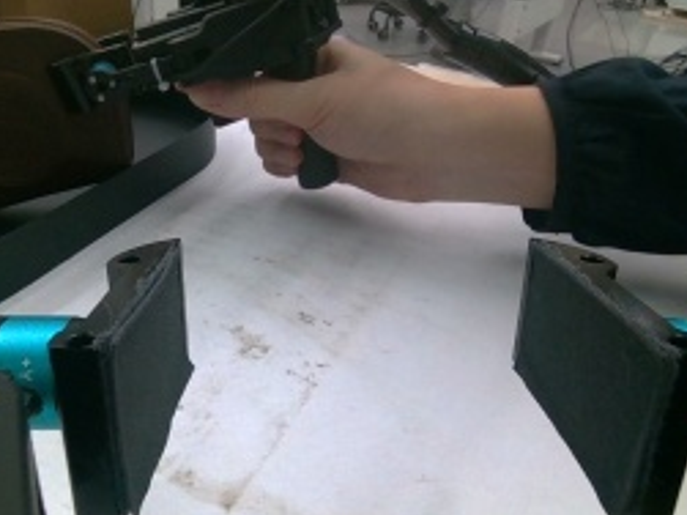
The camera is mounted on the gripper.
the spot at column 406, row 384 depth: 240 mm
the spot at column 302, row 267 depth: 302 mm
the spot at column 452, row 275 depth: 313 mm
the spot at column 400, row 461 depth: 209 mm
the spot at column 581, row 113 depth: 292 mm
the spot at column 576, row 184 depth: 298 mm
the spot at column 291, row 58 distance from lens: 286 mm
